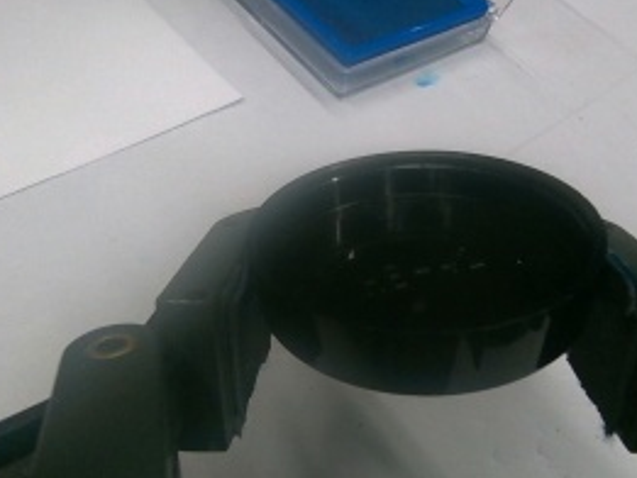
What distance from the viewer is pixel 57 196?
155 mm

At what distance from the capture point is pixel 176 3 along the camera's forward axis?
0.698ft

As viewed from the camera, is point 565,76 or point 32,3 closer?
point 32,3

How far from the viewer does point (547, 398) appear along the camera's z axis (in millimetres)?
140

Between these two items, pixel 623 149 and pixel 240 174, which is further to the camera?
pixel 623 149

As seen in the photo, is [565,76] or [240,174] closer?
[240,174]

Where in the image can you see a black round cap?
(425, 264)

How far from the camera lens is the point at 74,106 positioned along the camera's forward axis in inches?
6.86

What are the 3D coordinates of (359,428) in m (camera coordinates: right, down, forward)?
(0.011, 0.046, 0.130)

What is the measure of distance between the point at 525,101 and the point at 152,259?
16.0cm

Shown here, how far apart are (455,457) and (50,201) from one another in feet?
0.421

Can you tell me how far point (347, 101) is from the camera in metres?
0.196

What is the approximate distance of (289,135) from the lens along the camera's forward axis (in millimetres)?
182

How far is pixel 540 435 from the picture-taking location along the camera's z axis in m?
0.134

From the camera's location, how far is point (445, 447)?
129mm

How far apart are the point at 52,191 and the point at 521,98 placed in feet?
0.575

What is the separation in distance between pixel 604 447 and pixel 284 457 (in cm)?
8.5

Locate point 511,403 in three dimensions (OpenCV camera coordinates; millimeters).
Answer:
(52, 44, 138)
